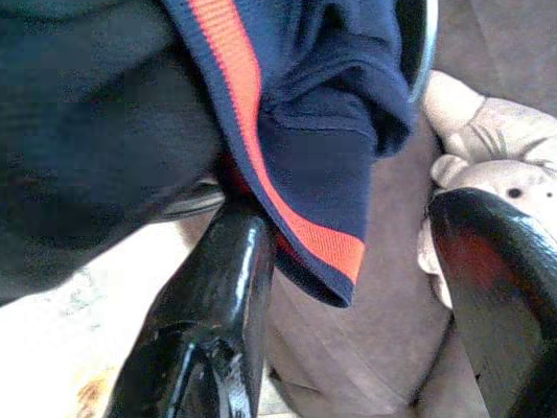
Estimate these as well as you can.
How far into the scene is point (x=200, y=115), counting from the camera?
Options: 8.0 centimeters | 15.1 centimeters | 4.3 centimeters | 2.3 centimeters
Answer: 8.0 centimeters
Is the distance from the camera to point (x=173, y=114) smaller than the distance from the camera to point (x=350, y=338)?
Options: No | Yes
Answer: Yes
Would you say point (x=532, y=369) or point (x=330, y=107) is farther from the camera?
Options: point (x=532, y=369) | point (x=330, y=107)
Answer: point (x=330, y=107)
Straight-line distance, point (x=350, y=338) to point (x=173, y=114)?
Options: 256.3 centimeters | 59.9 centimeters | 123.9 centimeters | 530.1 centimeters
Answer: 59.9 centimeters
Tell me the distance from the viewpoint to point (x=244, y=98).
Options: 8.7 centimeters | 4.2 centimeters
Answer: 8.7 centimeters
